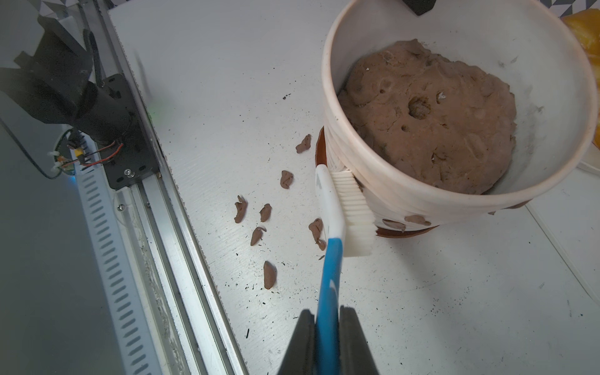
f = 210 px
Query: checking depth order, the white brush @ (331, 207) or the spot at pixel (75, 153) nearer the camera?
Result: The white brush @ (331, 207).
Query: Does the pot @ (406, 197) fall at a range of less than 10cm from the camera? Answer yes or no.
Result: No.
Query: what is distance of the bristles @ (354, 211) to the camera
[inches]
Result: 4.9in.
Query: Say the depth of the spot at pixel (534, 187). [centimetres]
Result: 12.1cm.
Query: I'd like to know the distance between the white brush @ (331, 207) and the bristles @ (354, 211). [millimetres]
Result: 14mm.
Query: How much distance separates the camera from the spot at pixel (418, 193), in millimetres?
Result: 120mm.
